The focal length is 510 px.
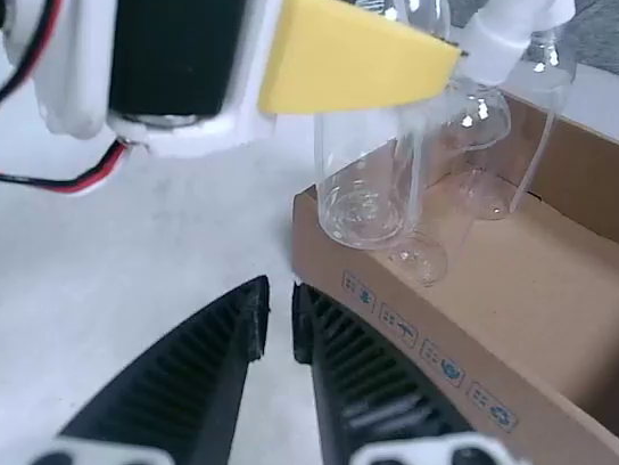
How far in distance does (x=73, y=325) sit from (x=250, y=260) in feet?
0.282

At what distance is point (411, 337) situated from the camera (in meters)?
0.188

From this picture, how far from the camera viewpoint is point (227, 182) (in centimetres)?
30.2

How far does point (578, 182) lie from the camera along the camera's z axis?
0.904 feet

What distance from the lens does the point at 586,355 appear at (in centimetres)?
23.0

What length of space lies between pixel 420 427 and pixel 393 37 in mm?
80

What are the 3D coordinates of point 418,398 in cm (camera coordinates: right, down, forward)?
(2.0, 3.0, 9.4)

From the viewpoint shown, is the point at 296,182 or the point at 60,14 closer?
the point at 60,14

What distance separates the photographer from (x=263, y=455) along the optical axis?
0.193 meters

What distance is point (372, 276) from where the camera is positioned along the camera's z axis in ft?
0.627

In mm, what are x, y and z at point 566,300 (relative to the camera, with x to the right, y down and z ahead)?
(125, 33, 252)

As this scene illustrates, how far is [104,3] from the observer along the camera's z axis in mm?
80

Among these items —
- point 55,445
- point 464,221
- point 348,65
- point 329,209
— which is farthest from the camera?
point 464,221

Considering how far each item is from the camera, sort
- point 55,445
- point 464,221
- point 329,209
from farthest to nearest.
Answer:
point 464,221, point 329,209, point 55,445

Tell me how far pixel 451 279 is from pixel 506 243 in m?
0.044

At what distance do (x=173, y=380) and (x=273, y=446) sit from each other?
0.112 meters

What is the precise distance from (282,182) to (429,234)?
91 millimetres

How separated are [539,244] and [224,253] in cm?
16.8

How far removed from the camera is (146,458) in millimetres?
70

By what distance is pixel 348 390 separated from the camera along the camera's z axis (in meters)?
0.096

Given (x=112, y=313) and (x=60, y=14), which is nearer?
(x=60, y=14)

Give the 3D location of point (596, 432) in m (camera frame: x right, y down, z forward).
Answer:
(0.079, 0.055, 0.143)

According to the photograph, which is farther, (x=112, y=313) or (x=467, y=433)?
(x=112, y=313)
